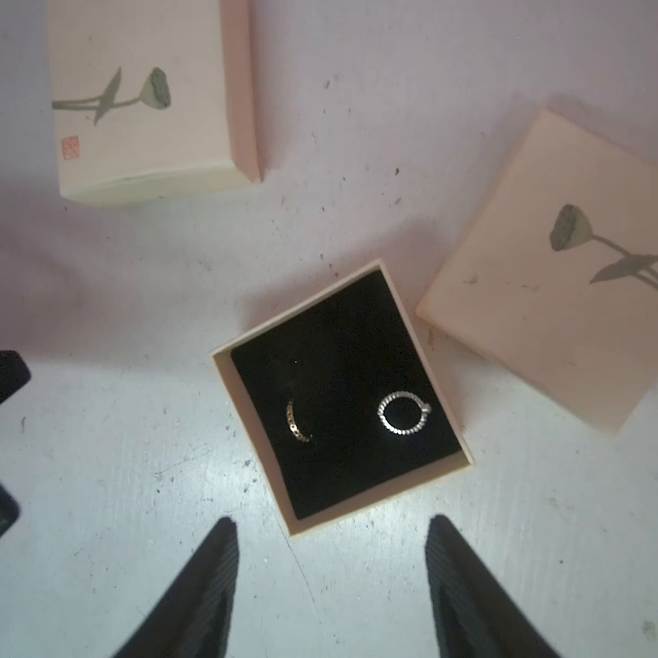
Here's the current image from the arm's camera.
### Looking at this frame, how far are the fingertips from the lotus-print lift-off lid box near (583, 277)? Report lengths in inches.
5.3

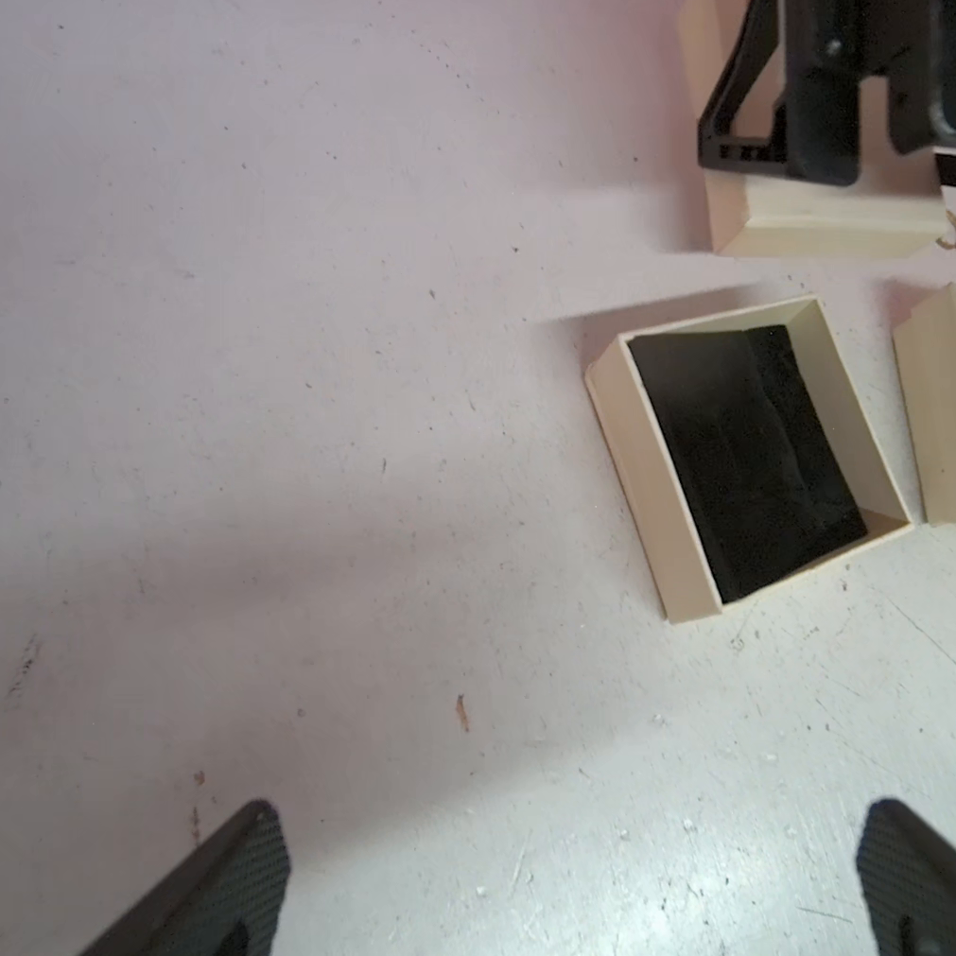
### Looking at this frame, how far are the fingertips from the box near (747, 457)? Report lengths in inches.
5.8

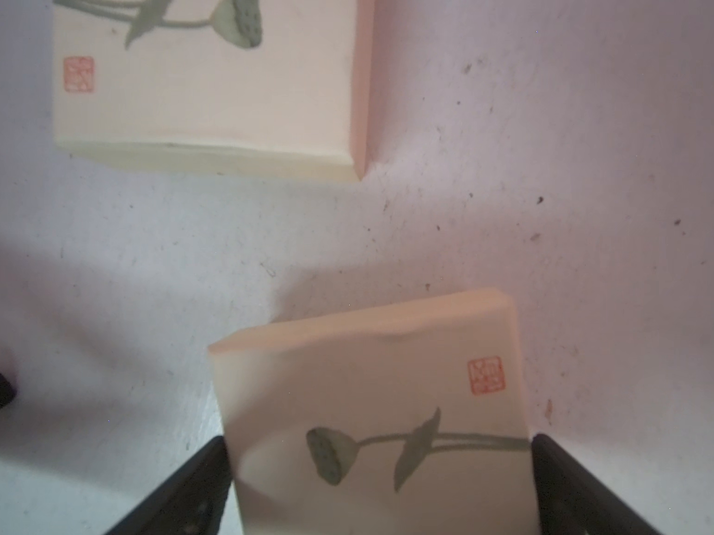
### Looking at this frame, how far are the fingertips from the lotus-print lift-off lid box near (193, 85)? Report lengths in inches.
4.5

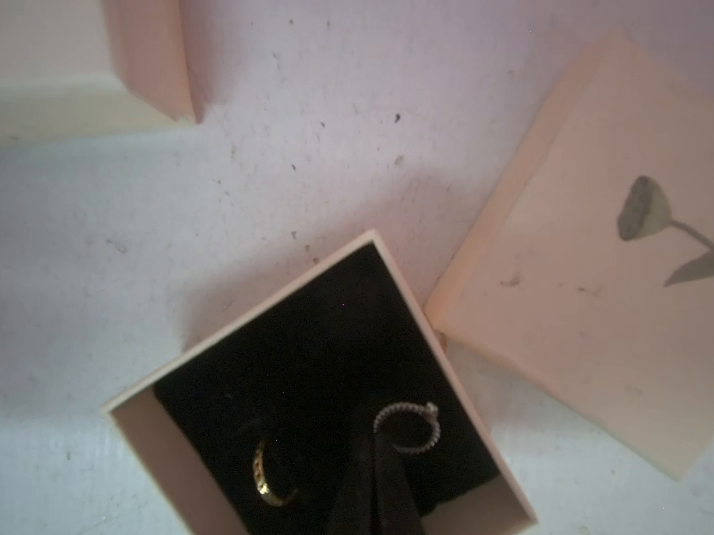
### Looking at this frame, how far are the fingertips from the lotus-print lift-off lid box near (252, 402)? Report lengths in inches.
1.7

